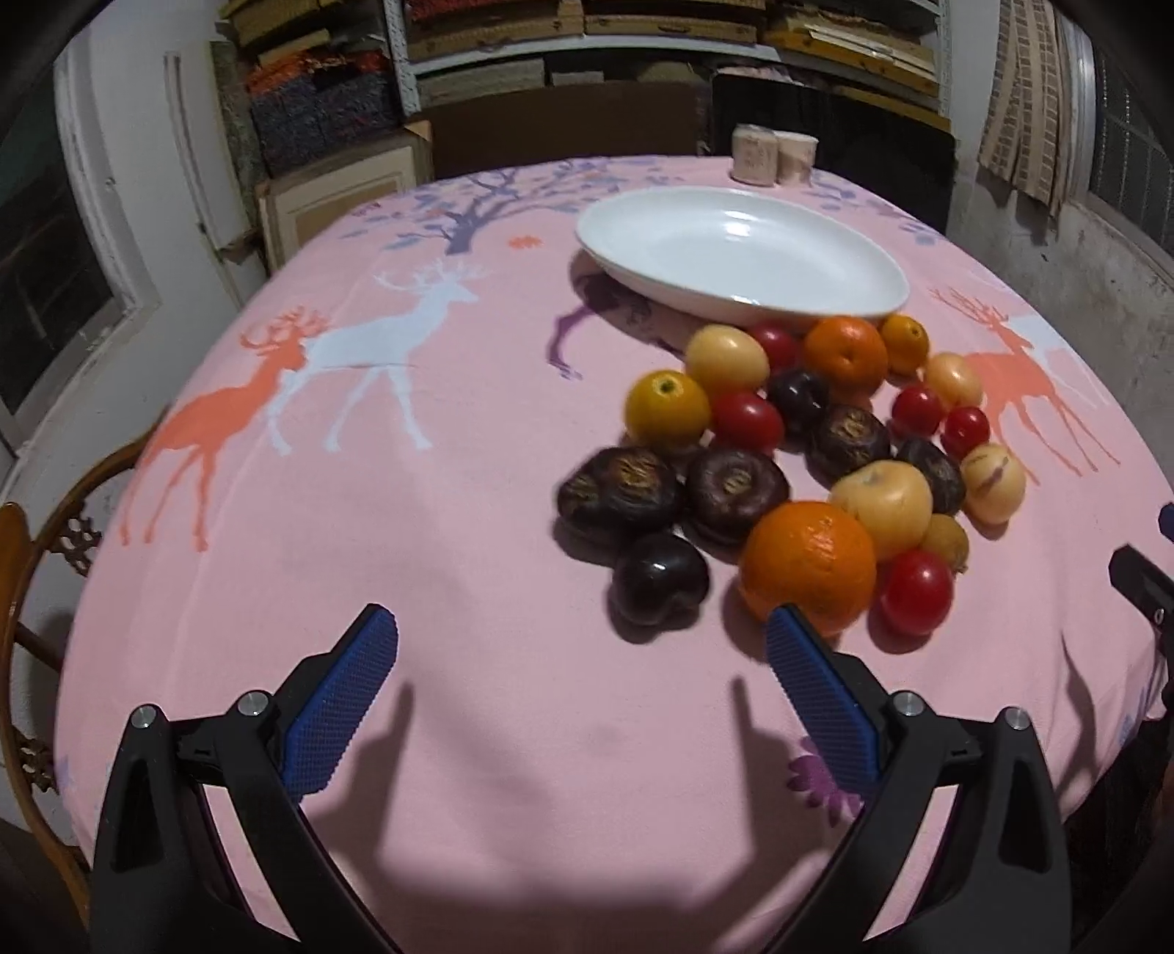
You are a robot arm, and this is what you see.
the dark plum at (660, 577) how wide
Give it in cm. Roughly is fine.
That'd be about 3 centimetres.
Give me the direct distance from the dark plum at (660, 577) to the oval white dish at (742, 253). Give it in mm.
Around 307 millimetres, point to point.
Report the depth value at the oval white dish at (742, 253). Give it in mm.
I'd estimate 320 millimetres.
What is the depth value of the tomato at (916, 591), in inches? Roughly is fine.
I'd estimate 5 inches.
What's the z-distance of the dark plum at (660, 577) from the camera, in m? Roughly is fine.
I'd say 0.13 metres.
